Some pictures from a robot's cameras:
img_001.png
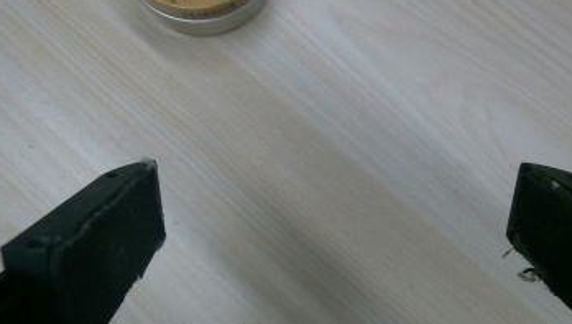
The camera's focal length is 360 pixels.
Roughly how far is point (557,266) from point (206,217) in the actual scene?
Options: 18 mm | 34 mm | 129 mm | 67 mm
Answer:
129 mm
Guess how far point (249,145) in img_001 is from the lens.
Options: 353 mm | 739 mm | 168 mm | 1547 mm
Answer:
168 mm
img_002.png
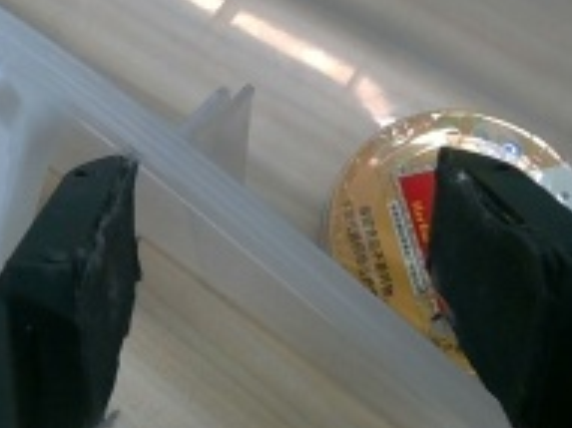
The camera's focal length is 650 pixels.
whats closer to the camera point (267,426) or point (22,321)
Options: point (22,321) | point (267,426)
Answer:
point (22,321)
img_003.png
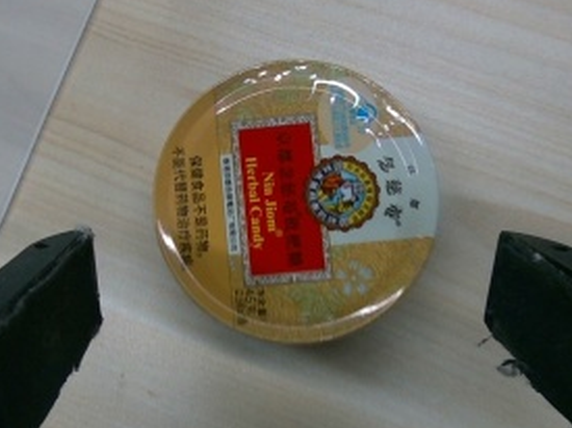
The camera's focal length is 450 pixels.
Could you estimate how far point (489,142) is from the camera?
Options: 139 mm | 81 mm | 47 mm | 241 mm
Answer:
139 mm
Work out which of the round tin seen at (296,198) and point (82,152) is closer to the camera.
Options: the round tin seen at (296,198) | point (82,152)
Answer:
the round tin seen at (296,198)
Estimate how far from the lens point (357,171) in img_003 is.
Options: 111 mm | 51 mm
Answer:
111 mm
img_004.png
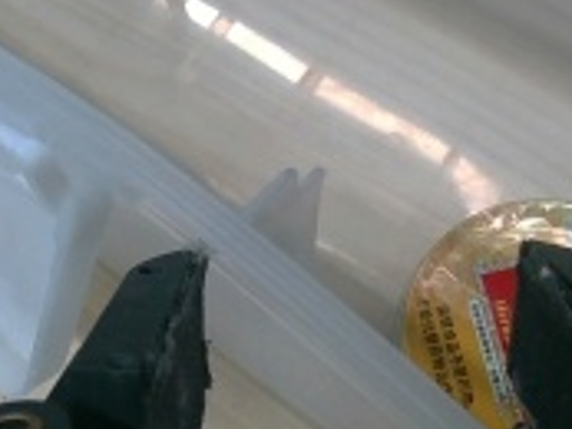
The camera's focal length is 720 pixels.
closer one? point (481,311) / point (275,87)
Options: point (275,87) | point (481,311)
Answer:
point (481,311)
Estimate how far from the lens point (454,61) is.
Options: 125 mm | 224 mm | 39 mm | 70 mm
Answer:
224 mm
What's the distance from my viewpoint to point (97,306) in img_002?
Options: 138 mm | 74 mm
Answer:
74 mm
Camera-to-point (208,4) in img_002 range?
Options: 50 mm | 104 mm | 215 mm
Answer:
215 mm
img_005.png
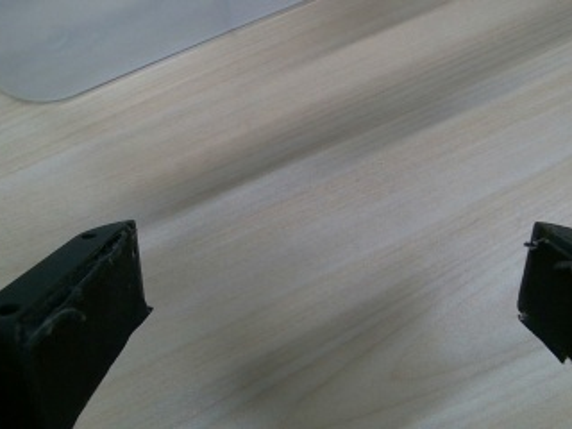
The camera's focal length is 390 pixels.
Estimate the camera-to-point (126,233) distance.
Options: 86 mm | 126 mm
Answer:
86 mm
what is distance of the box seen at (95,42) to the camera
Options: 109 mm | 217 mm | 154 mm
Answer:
154 mm
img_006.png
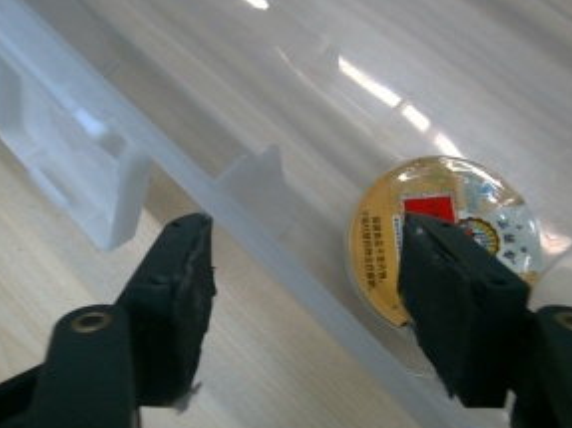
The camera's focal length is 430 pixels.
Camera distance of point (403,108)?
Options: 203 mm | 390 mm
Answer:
203 mm
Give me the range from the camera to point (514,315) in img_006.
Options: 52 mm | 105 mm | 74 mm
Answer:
74 mm
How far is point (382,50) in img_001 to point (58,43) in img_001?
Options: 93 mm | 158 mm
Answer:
158 mm
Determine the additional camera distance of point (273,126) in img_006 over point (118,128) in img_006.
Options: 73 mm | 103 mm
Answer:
103 mm
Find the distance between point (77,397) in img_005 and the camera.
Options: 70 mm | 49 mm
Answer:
70 mm
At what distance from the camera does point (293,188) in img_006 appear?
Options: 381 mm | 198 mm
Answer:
198 mm
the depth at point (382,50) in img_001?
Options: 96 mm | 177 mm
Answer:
177 mm
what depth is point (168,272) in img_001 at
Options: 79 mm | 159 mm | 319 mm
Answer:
159 mm
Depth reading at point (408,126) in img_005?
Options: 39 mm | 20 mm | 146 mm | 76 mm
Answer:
146 mm
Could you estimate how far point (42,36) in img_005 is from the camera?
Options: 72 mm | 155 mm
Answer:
155 mm
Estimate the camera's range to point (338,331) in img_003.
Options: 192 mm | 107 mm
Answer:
107 mm
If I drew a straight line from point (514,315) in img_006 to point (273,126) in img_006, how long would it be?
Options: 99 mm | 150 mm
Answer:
150 mm
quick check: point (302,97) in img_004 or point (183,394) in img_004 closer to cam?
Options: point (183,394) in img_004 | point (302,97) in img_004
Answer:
point (183,394) in img_004
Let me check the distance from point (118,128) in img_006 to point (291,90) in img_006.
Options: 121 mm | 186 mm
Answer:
121 mm
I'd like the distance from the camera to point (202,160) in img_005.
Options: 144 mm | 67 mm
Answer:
144 mm
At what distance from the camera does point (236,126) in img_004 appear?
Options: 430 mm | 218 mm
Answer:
218 mm
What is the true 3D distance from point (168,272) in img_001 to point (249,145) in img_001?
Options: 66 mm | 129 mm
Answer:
66 mm
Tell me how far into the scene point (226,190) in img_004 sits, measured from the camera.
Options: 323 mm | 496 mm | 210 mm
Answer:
210 mm
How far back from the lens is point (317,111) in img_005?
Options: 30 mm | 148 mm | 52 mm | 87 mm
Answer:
148 mm
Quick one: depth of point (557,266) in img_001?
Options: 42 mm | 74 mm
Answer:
74 mm
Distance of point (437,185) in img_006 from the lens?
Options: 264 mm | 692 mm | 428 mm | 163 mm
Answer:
163 mm
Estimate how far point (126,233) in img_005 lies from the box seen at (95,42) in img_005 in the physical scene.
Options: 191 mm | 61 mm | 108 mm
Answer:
108 mm
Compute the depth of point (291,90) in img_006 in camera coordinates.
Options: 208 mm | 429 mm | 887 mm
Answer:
208 mm
